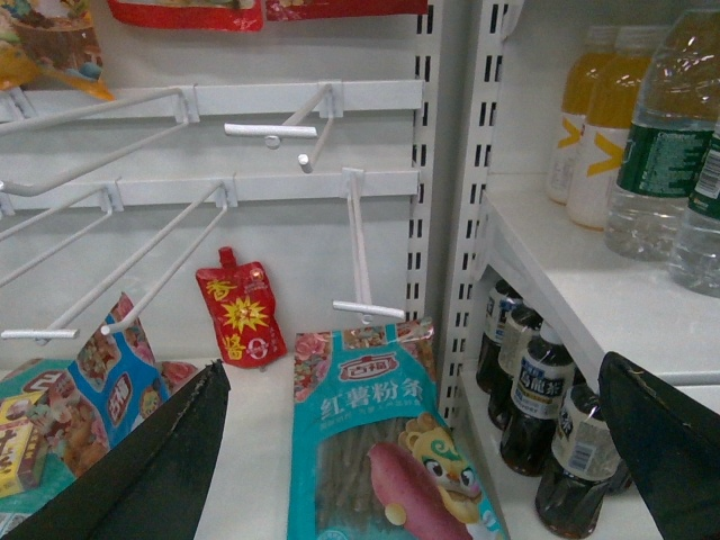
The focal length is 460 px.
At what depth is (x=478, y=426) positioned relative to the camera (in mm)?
623

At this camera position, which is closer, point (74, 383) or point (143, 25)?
point (74, 383)

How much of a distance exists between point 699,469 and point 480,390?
2.091 feet

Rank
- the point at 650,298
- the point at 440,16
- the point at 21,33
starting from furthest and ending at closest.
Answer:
1. the point at 440,16
2. the point at 21,33
3. the point at 650,298

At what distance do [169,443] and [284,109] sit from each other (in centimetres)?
45.7

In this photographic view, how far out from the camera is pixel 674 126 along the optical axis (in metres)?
0.342

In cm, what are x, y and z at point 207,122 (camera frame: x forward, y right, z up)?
(48.9, -17.7, 17.6)

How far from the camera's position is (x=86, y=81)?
0.420 m

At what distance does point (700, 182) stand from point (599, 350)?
0.505 ft

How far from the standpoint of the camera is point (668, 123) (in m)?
0.344

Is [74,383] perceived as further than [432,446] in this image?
No

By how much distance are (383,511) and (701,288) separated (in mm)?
327

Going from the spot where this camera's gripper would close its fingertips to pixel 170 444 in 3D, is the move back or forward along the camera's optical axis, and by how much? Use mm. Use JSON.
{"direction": "back", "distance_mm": 25}

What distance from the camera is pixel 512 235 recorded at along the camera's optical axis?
1.519 feet

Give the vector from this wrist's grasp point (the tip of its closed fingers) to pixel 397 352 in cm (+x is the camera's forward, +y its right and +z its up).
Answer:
(50.4, 2.8, -7.0)

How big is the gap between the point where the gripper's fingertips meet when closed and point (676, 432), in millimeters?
50

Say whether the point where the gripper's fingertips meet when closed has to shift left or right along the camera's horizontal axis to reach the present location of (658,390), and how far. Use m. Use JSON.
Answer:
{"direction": "right", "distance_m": 0.045}

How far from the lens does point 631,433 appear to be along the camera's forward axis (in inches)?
3.51

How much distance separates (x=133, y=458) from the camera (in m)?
0.071

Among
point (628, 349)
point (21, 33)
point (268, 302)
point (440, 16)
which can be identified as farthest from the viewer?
point (268, 302)

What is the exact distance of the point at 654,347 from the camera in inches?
11.79

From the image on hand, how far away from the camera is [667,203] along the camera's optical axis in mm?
369

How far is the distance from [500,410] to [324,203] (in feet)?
1.168

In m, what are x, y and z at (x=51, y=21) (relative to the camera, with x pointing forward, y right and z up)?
(0.389, -0.276, 0.227)

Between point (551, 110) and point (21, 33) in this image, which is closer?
point (21, 33)

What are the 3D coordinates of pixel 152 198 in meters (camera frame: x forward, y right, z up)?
(0.511, -0.247, 0.097)
